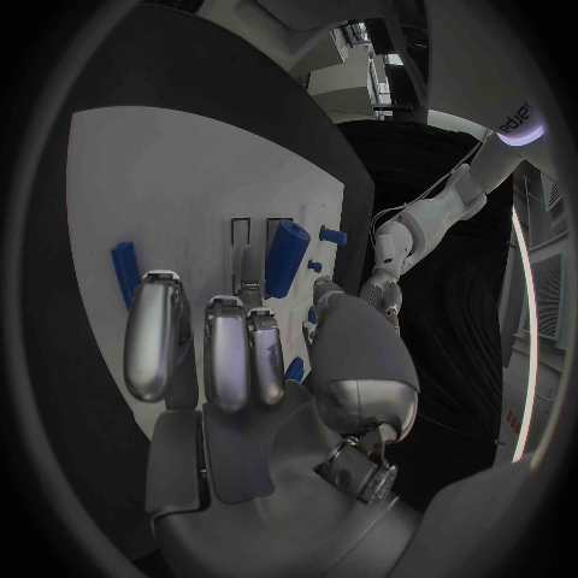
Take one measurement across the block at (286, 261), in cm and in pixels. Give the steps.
True size ~ 3.1 cm
Opposite edges: (267, 254), (299, 266)
Size in the image = sqrt((299 - 267)**2 + (266 - 254)**2) = 34 px
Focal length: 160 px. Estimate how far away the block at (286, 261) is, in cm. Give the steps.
Distance = focal length * true size / size in the image = 160 * 3.1 / 34 = 14.6 cm
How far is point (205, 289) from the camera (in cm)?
12.6
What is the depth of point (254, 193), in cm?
14.2
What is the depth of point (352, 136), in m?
1.06
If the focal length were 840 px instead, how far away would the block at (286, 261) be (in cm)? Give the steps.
Distance = focal length * true size / size in the image = 840 * 3.1 / 34 = 76.6 cm
